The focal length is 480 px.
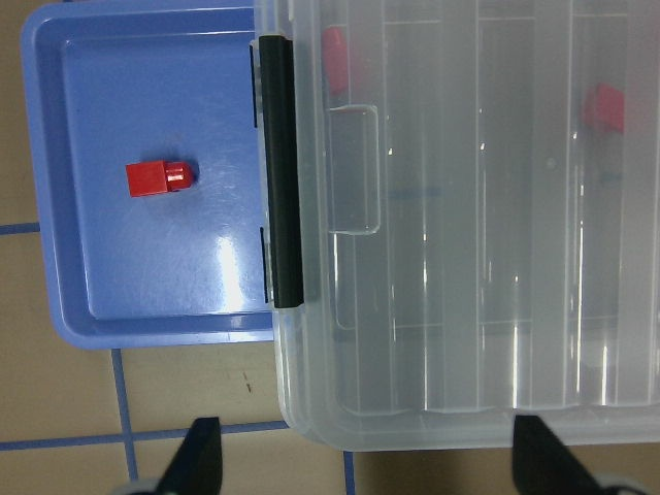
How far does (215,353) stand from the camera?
507 mm

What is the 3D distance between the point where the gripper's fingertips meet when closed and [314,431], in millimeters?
188

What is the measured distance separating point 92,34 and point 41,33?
0.04m

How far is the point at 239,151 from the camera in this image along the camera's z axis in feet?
1.58

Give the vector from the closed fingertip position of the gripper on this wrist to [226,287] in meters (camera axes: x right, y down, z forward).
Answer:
(-0.125, -0.016, 0.338)

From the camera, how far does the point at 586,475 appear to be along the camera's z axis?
0.364ft

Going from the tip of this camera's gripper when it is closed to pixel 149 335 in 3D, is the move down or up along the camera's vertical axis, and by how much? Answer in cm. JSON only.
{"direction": "down", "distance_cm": 3.2}

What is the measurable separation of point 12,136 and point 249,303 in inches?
11.54

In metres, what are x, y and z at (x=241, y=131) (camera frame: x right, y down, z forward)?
(-0.093, -0.116, 0.481)

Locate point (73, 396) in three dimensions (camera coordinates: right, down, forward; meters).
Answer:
(-0.281, 0.161, 0.513)

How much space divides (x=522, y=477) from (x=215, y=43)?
1.507 feet

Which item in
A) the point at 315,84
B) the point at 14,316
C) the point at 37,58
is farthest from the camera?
the point at 14,316

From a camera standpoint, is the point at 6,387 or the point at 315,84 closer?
the point at 315,84

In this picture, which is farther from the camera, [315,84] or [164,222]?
[164,222]

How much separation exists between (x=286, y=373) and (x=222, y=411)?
22.3 cm

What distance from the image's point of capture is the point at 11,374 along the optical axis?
0.51 meters

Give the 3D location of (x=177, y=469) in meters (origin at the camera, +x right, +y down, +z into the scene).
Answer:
(-0.038, 0.053, 0.114)

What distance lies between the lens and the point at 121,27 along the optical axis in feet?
1.50

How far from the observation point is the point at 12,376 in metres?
0.51

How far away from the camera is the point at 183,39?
1.537 feet

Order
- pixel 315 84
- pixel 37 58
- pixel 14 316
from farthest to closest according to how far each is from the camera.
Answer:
pixel 14 316 > pixel 37 58 > pixel 315 84

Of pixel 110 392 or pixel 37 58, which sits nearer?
pixel 37 58

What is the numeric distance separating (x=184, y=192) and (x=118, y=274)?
0.365 ft

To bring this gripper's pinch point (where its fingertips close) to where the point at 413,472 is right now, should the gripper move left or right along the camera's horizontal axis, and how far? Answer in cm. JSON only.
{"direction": "right", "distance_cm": 7.4}

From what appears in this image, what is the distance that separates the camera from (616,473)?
524 mm

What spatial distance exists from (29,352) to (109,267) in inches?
5.11

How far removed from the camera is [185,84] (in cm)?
47.5
